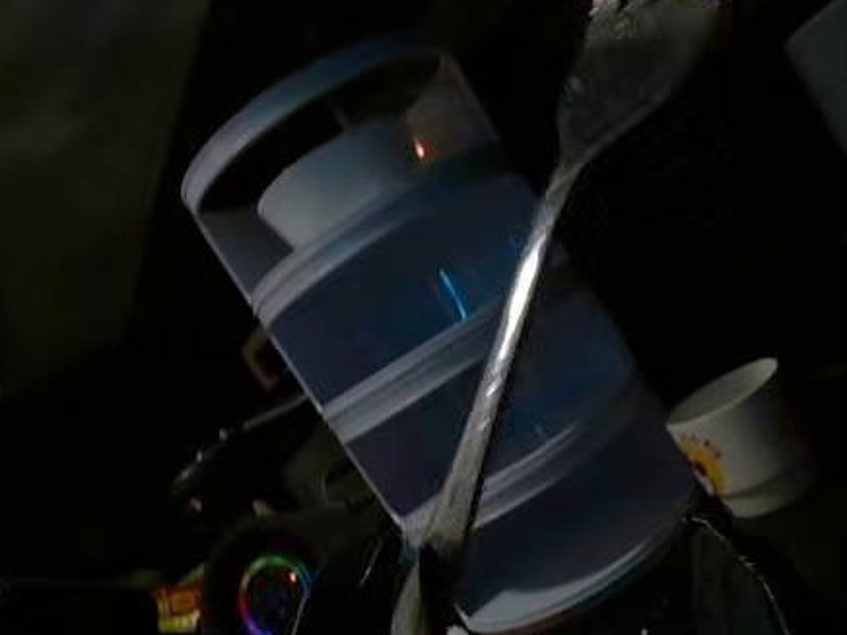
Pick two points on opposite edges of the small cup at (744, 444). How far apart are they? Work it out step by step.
Real size ≈ 7.1 cm
Edge pixels: (695, 469), (796, 419)
Size in the image = √((796 − 695)² + (469 − 419)²) = 113 px
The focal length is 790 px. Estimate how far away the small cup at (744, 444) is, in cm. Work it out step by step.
Distance = focal length × real size / size in the image = 790 × 7.1 / 113 = 49.6 cm
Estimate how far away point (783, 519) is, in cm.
50.0
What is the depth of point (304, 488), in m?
0.944
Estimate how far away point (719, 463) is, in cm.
50.4
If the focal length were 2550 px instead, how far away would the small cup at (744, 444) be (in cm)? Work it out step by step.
Distance = focal length × real size / size in the image = 2550 × 7.1 / 113 = 160.2 cm
